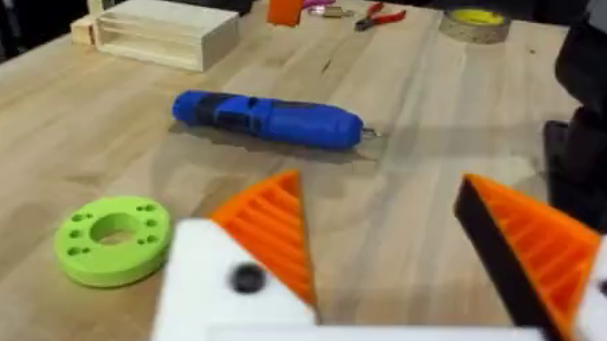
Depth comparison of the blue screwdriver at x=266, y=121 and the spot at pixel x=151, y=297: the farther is the blue screwdriver at x=266, y=121.
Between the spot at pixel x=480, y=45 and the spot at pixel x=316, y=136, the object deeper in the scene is the spot at pixel x=480, y=45.
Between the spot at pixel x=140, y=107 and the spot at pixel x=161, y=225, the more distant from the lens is the spot at pixel x=140, y=107.
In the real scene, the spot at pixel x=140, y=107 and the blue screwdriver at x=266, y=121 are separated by 6.9 inches, point to point.
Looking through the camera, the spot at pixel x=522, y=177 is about 19.8 inches away.
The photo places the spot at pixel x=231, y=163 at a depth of 19.4 inches.
